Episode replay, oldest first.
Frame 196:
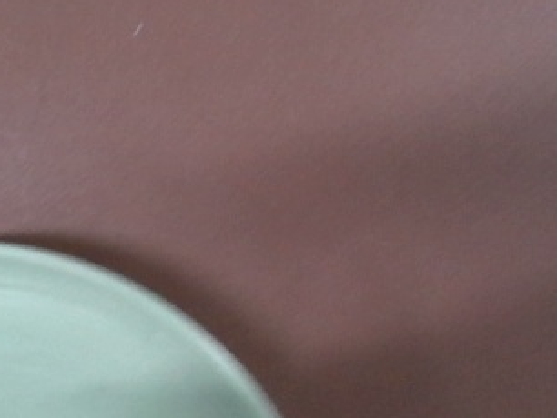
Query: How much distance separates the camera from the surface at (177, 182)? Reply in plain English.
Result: Roughly 214 mm from the viewpoint.
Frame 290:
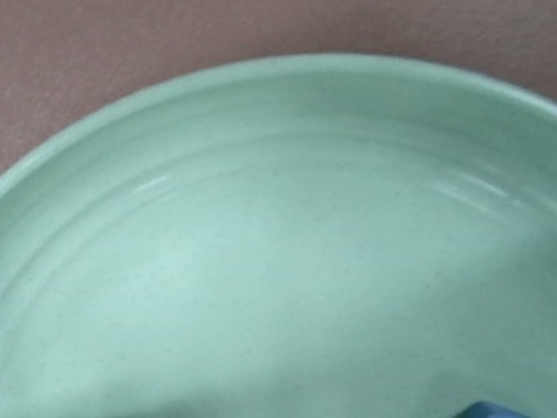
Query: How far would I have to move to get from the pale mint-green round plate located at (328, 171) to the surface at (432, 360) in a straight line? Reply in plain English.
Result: Roughly 51 mm in a straight line.
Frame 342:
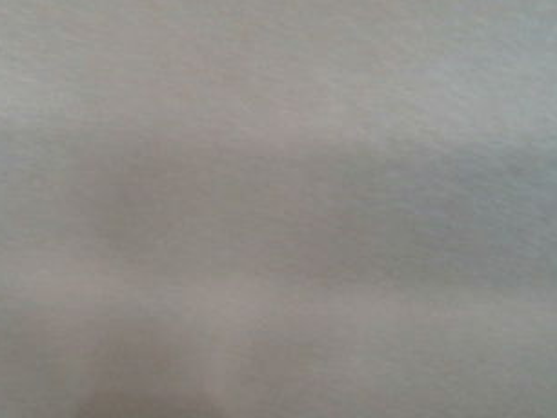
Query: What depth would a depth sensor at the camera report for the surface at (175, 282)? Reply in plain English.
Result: Roughly 151 mm.
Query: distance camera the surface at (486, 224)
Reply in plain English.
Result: Maybe 157 mm.
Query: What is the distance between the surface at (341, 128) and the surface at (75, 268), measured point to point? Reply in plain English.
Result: About 64 mm.
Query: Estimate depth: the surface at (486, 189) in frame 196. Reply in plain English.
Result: The camera is 219 mm from the surface at (486, 189) in frame 196.
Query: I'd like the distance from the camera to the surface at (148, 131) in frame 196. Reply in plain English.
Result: About 213 mm.
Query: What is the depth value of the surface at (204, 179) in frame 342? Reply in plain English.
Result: 150 mm or so.
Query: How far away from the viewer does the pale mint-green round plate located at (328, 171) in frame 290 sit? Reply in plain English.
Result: It's 159 mm away.
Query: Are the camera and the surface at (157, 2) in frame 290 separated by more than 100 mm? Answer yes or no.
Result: yes
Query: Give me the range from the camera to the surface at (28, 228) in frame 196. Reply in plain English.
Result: Roughly 212 mm from the viewpoint.
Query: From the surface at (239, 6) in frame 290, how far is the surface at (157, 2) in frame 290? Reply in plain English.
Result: They're about 19 mm apart.
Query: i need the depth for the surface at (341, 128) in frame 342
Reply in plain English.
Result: 152 mm.
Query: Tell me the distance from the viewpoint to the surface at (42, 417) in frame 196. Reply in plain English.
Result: Somewhere near 209 mm.
